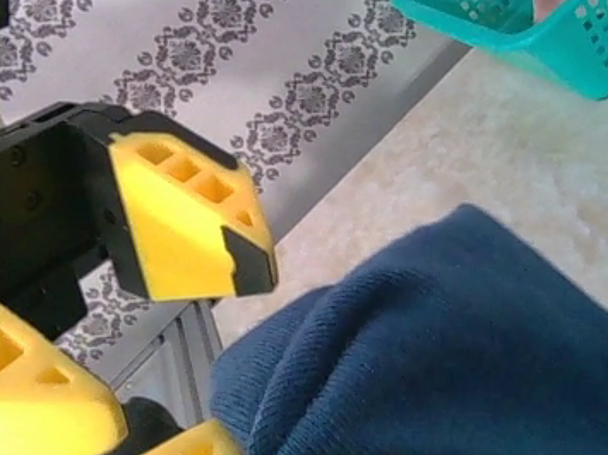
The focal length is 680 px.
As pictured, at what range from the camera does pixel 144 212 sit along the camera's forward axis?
0.669 ft

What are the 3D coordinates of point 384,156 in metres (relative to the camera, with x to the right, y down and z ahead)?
(0.081, -0.073, 0.696)

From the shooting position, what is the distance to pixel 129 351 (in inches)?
31.20

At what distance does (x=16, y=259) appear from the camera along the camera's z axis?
20.3 centimetres

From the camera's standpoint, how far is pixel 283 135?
0.740 metres

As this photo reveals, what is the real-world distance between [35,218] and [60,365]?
7.9cm

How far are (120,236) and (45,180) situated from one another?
3.0 cm

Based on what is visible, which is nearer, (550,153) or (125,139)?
(125,139)

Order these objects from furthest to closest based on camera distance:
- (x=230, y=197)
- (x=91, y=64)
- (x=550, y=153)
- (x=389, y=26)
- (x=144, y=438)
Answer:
1. (x=389, y=26)
2. (x=91, y=64)
3. (x=550, y=153)
4. (x=144, y=438)
5. (x=230, y=197)

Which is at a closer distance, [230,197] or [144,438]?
[230,197]

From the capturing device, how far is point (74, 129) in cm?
20.5

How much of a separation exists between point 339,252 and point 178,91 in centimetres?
23.5

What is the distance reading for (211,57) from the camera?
682mm

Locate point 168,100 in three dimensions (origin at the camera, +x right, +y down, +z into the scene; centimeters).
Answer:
(-14.1, -13.2, 68.7)

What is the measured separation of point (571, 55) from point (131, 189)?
37.9 centimetres

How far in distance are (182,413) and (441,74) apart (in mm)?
445

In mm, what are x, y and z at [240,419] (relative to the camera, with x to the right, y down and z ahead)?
(-8, 23, 83)

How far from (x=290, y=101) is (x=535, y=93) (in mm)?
255

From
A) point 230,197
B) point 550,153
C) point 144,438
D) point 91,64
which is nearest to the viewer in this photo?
point 230,197

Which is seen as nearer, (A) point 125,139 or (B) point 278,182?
(A) point 125,139

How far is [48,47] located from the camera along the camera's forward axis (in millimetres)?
629

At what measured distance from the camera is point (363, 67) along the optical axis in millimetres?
734

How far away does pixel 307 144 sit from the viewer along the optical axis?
2.468 ft
